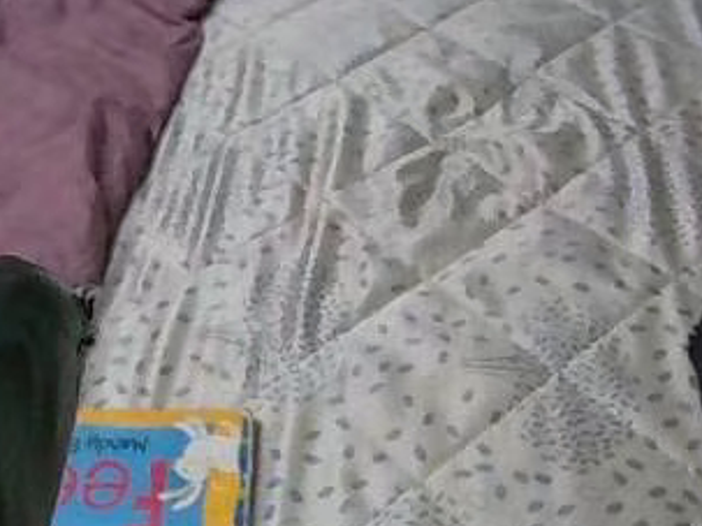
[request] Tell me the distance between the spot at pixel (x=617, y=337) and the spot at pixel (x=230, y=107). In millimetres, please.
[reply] 314 millimetres
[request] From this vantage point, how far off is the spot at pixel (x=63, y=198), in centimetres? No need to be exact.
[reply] 56 centimetres
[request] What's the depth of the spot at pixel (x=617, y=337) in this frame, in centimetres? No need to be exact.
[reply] 51 centimetres
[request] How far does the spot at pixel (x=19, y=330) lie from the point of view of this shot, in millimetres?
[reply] 81 millimetres
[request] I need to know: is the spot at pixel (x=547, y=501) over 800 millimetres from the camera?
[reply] no
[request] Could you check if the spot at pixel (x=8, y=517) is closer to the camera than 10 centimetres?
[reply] yes
